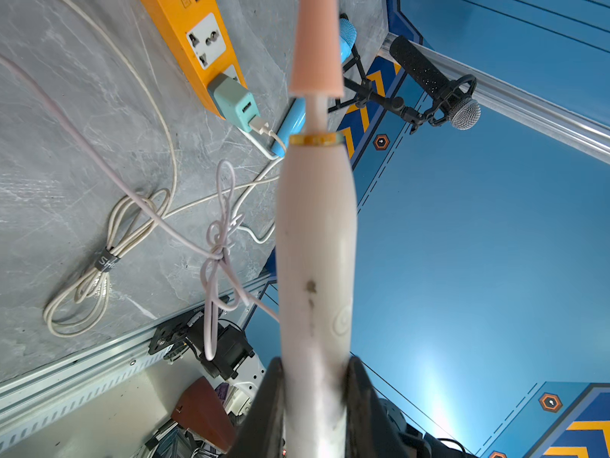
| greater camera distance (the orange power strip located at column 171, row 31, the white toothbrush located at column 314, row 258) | the orange power strip |
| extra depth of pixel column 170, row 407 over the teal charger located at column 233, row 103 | 526 mm |
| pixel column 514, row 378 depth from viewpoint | 621 mm |
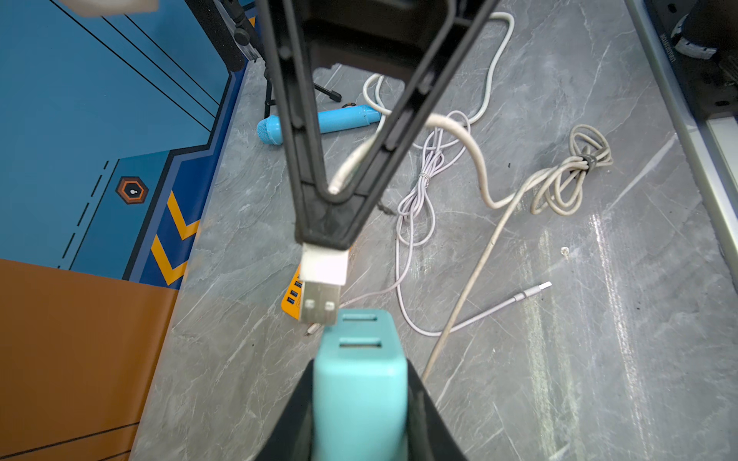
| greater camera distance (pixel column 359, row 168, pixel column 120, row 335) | pixel column 120, row 335 |
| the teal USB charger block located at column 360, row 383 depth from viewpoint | 66 mm |
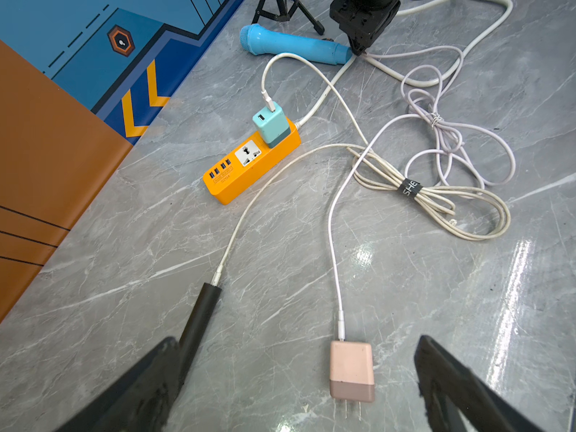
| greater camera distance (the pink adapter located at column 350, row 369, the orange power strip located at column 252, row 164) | the orange power strip |
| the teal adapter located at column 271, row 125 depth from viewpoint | 327 mm |
